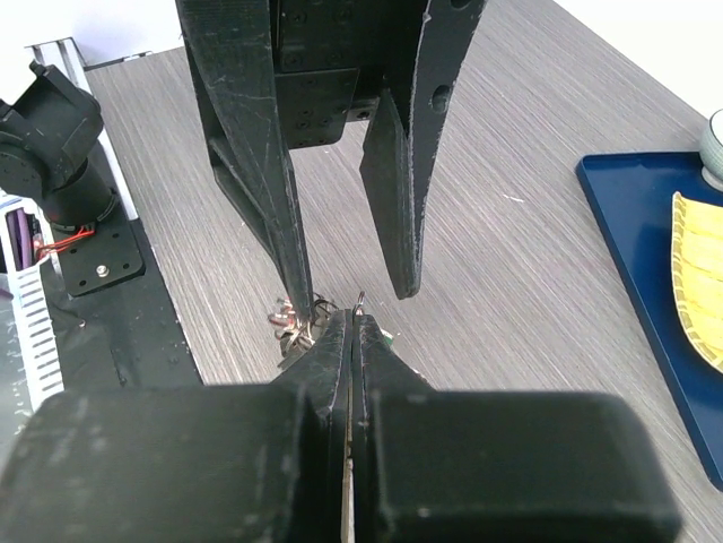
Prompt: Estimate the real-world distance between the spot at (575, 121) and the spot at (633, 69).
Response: roughly 6.4 inches

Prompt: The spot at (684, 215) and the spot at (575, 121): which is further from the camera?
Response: the spot at (575, 121)

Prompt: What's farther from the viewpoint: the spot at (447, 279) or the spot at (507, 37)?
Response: the spot at (507, 37)

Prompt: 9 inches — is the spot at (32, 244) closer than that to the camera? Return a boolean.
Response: false

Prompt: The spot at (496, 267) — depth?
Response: roughly 17.7 inches

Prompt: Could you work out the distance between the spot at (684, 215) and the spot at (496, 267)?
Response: roughly 8.2 inches

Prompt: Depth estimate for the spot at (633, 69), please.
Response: roughly 24.8 inches

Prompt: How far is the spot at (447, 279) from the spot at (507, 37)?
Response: roughly 17.1 inches

